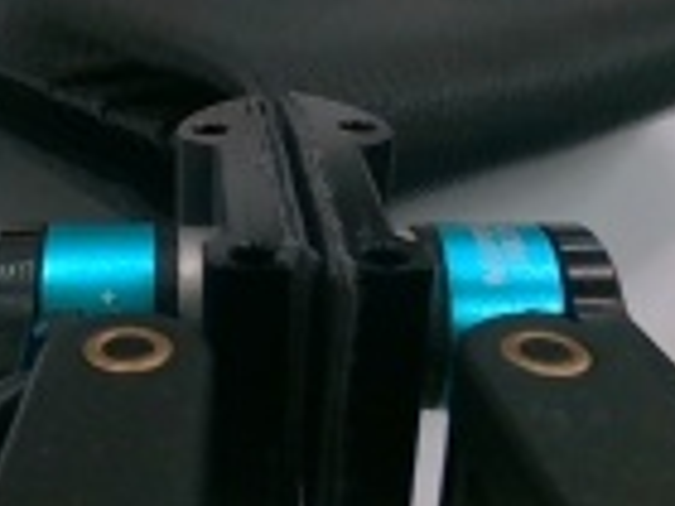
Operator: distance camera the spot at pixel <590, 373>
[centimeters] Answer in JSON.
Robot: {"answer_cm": 7.3}
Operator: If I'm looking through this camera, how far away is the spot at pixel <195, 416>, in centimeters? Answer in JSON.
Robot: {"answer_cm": 6.4}
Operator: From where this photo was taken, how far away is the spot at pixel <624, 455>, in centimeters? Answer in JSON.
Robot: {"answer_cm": 6.5}
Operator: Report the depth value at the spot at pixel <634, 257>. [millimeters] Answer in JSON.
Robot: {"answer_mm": 242}
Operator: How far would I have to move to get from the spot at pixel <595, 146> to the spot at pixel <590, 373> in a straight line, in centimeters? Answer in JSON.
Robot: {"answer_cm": 19.2}
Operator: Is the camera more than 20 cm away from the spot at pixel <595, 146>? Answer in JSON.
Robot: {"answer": true}
